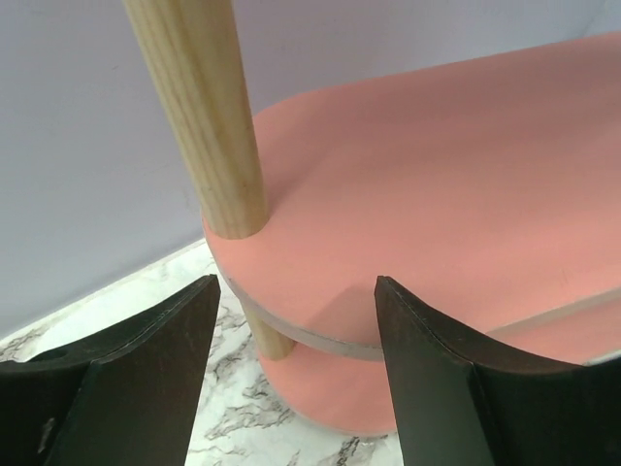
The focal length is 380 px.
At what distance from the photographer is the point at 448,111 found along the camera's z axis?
0.807 ft

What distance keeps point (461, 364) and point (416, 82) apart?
9.74 inches

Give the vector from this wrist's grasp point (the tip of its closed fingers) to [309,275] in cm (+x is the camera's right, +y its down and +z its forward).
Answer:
(0.5, -0.2, 2.2)

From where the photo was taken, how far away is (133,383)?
0.080 m

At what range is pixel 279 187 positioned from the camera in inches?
8.27

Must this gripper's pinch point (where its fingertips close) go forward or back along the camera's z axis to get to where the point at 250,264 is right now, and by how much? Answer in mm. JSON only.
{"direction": "forward", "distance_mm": 28}

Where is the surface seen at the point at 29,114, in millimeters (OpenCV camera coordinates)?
(-163, -71, 216)

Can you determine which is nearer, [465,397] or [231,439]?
[465,397]

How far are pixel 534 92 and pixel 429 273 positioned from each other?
6.77 inches

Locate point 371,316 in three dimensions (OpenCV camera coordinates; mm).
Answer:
(24, 33, 157)

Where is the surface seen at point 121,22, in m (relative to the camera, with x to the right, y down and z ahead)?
(-0.108, -0.121, 0.212)

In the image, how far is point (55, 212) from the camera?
0.902 feet

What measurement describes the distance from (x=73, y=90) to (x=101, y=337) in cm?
19.5

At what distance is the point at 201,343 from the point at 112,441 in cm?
5.5

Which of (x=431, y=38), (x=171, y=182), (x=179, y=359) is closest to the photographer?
(x=179, y=359)

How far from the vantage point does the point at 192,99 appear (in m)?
0.133

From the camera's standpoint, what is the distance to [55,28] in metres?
0.194

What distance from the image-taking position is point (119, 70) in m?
0.229

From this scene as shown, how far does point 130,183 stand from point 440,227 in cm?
23.7

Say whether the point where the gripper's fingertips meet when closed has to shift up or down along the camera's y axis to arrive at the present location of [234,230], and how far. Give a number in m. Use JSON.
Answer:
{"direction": "up", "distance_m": 0.022}

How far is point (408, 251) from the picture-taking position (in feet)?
0.581

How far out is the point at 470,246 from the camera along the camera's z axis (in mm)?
177

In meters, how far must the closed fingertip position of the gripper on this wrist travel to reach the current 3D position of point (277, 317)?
0.021

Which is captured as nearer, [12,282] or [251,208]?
[251,208]

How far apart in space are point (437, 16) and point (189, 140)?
33.3cm

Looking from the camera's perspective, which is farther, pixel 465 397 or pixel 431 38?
pixel 431 38

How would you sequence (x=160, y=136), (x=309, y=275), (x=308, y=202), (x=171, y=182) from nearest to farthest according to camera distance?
(x=309, y=275) < (x=308, y=202) < (x=160, y=136) < (x=171, y=182)
